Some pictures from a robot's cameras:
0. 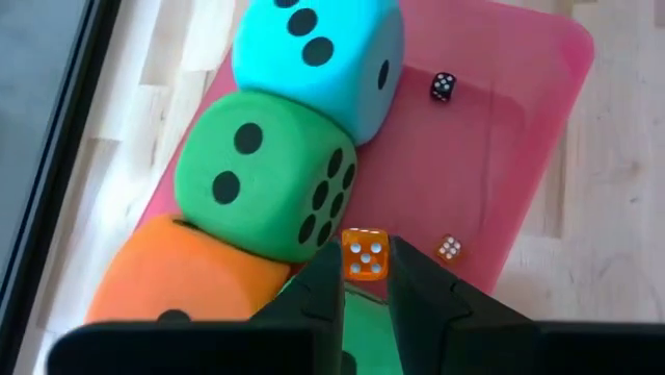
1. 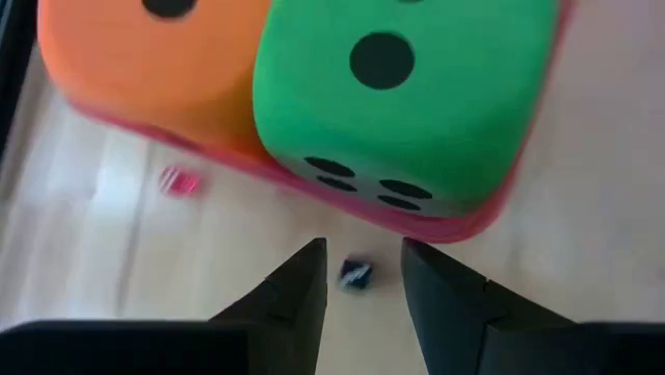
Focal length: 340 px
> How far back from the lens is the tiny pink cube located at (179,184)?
About 7.8 inches.
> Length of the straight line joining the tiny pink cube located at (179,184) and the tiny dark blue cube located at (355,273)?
It's about 4.6 inches.
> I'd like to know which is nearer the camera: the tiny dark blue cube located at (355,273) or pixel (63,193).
The tiny dark blue cube located at (355,273) is closer to the camera.
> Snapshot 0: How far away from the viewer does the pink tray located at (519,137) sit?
Approximately 8.3 inches.
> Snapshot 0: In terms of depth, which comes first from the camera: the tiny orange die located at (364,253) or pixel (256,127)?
the tiny orange die located at (364,253)
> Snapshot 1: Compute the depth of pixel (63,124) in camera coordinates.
Close to 9.4 inches.
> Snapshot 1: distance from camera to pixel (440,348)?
The depth is 3.1 inches.
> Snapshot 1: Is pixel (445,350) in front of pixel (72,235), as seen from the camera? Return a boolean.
True
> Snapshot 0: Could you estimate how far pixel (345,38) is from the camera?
That's 6.6 inches.
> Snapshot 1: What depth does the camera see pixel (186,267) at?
7.6 inches.
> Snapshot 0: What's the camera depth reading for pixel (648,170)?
Estimated at 7.5 inches.
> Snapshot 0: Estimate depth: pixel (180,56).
Somewhere near 12.0 inches.
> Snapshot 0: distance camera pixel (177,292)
Around 6.0 inches.
